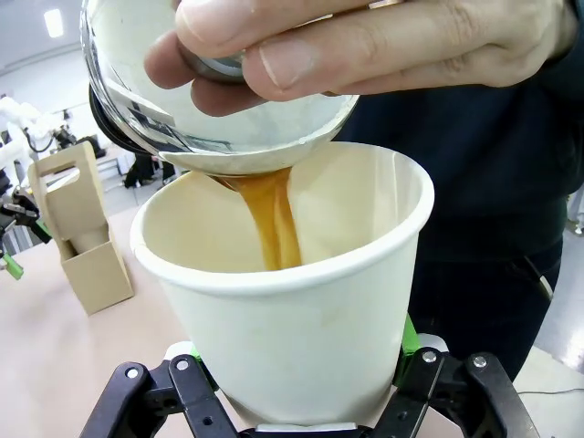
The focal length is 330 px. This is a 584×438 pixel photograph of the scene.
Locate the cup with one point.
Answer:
[293,301]

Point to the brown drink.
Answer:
[269, 219]

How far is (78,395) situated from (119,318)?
135mm

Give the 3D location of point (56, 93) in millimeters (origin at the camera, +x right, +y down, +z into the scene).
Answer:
(-4224, -2384, 4537)

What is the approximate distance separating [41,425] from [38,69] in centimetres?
649.8

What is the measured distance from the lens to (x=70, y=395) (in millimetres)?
272

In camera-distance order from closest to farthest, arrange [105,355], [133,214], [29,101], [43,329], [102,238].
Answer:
[105,355] → [43,329] → [102,238] → [133,214] → [29,101]

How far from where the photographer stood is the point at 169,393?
0.294 ft

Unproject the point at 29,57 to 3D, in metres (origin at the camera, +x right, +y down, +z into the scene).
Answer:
(-4.524, -2.925, 3.858)

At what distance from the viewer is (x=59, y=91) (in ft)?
14.984

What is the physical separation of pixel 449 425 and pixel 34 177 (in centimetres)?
56.0

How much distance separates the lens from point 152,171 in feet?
14.287

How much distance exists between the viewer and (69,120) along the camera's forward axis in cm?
487.5

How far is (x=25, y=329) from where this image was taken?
1.234 feet

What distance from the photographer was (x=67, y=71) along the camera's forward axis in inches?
178.58

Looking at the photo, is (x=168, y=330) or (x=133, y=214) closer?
(x=168, y=330)

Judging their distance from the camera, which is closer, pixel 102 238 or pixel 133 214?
pixel 102 238

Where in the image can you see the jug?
(210, 120)

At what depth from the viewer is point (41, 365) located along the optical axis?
312 millimetres

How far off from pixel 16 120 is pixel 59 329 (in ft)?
6.664
